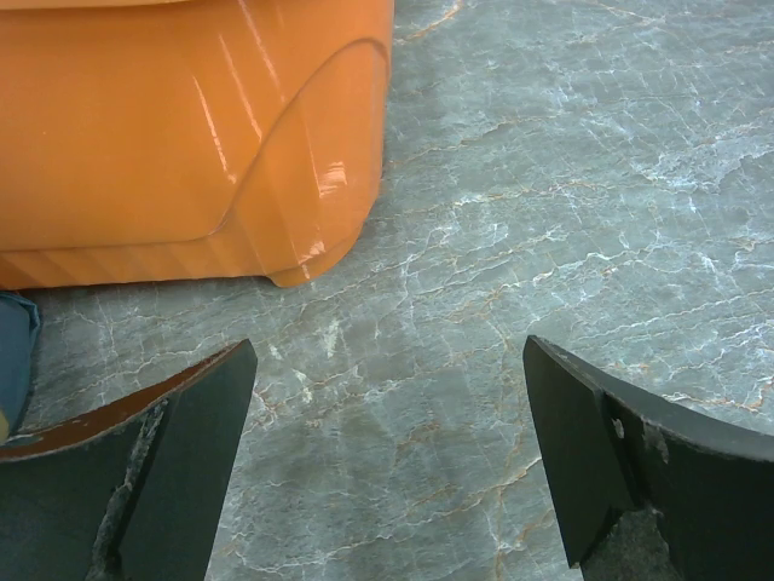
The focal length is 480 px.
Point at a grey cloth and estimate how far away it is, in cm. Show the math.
Pixel: (19, 317)
Opposite edges: (19, 297), (19, 420)
Size in the image = 420 - 297 = 123 px
Physical size: about 5.5 cm
Distance from the camera = focal length * physical size / size in the image = 480 * 5.5 / 123 = 21.5 cm
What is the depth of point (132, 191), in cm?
16.1
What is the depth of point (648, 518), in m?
0.08
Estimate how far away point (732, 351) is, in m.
0.23
